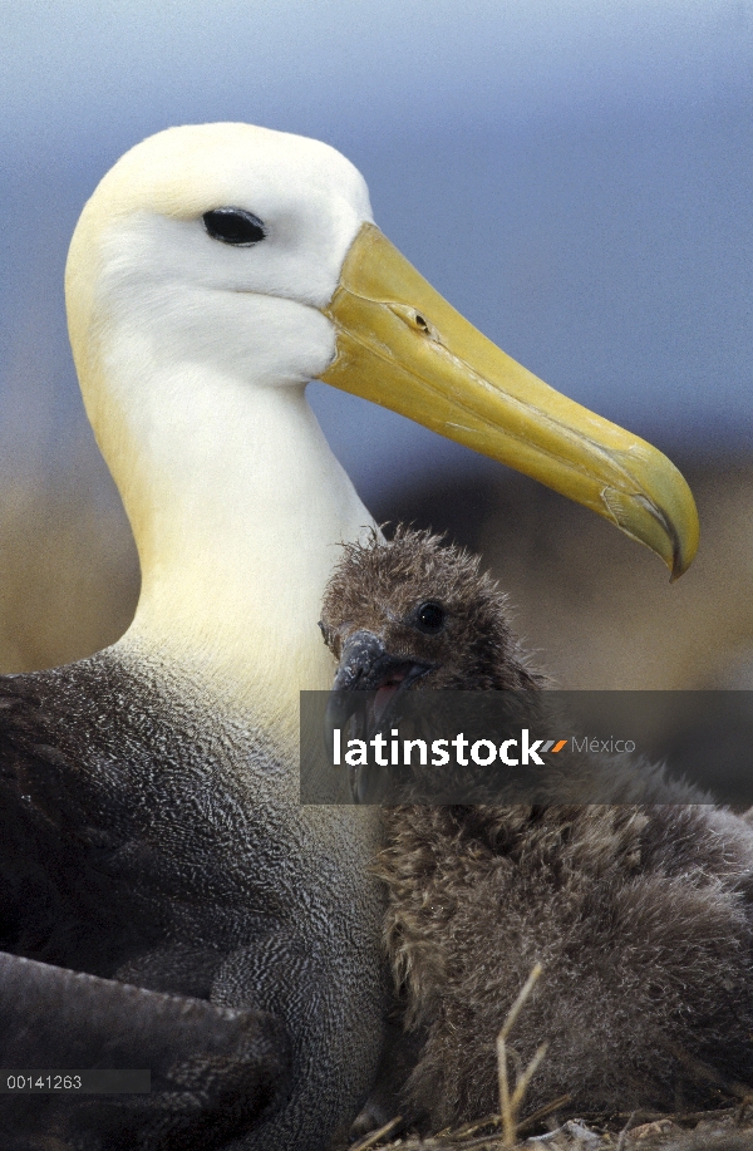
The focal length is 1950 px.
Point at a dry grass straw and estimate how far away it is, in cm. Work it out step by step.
Pixel: (525, 1076)
Opposite edges: (506, 1146), (537, 963)
Size in the image = sqrt((537 - 506)^2 + (1146 - 963)^2) = 186 px
Real size ≈ 5.8 cm
Distance from the camera = focal length * real size / size in the image = 1950 * 5.8 / 186 = 60.8 cm
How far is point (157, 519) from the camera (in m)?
0.716
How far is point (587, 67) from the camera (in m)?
0.833
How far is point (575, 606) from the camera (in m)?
0.903
